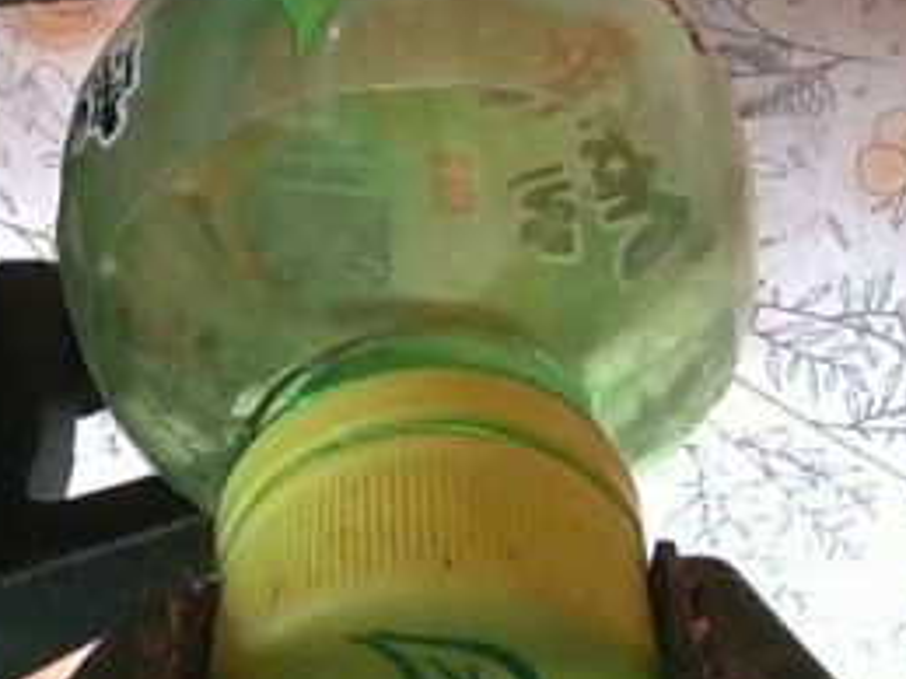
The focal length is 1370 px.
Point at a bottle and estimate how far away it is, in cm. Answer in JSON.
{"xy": [407, 236], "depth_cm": 10.6}
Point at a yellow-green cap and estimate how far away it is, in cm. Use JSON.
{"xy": [432, 673], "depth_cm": 8.3}
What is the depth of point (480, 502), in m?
0.085
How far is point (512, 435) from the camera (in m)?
0.091
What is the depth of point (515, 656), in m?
0.082
